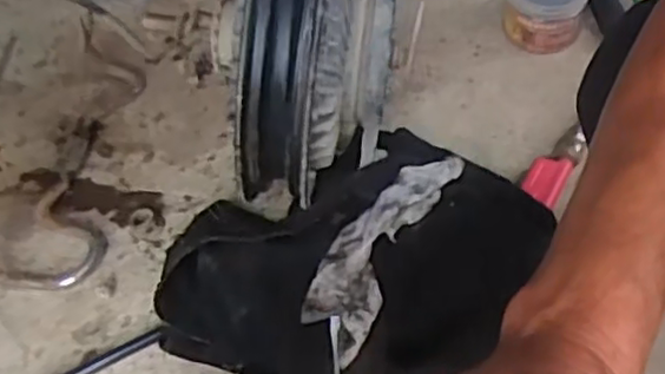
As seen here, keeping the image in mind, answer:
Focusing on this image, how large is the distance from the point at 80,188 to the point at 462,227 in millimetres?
367

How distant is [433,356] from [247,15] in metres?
0.266

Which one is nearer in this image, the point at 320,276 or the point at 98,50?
the point at 320,276

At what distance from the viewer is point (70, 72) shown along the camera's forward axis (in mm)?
832

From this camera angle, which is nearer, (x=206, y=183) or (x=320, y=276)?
(x=320, y=276)

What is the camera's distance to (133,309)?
0.682m

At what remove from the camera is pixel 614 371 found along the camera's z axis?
25.0cm

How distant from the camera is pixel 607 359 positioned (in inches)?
9.88

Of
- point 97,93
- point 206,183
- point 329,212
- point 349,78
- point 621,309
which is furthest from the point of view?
point 97,93

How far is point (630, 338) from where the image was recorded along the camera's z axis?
25.5cm

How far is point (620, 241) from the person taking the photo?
265mm

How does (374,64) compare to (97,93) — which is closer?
(374,64)

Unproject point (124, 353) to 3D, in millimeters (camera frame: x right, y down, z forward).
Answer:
(-157, 128, 653)

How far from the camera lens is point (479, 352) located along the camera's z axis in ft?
1.798

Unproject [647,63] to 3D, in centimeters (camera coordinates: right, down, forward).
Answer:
(13.4, -5.2, 30.6)

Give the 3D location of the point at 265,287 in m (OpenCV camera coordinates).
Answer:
(-0.046, 0.074, 0.601)

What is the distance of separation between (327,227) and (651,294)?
1.295ft

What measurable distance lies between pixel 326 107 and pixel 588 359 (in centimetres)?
33.7

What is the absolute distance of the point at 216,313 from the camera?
60.3cm

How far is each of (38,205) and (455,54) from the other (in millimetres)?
413

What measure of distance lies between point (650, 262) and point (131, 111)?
0.635m

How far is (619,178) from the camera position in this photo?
0.278 meters

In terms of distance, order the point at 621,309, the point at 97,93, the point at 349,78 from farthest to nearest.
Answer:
the point at 97,93
the point at 349,78
the point at 621,309
